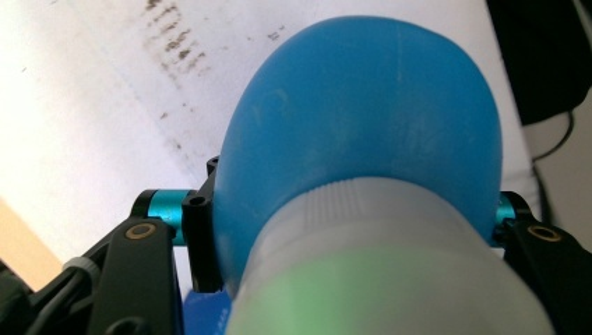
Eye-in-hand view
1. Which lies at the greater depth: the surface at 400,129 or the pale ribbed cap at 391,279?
the surface at 400,129
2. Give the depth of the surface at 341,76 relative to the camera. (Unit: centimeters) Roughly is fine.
8cm
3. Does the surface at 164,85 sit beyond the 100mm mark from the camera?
yes
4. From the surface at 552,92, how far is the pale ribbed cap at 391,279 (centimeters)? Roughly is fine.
34cm
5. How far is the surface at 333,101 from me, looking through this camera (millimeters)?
82mm
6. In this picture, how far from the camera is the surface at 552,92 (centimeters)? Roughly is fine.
29cm
